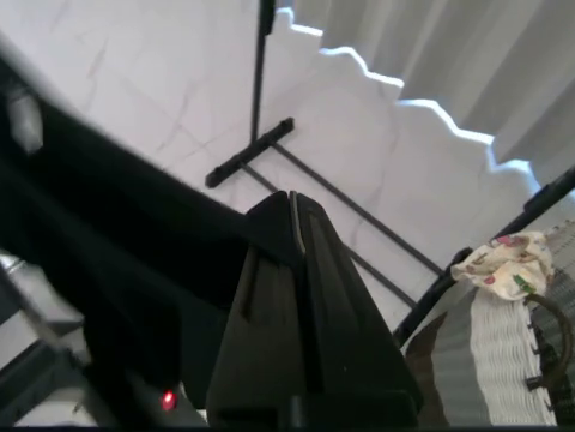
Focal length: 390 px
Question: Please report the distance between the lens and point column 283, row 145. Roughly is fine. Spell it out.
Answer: one hundred thirty-seven centimetres

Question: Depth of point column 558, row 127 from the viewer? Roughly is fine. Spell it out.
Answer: one hundred thirty centimetres

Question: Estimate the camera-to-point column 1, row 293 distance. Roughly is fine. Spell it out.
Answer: forty-nine centimetres

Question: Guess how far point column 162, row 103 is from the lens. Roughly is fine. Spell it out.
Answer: one hundred thirty-eight centimetres

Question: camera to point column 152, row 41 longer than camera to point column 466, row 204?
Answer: yes

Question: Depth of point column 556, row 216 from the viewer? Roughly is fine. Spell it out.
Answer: one hundred thirty-six centimetres

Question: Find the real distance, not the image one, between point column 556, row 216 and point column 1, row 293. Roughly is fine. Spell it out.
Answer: one hundred fifty-five centimetres

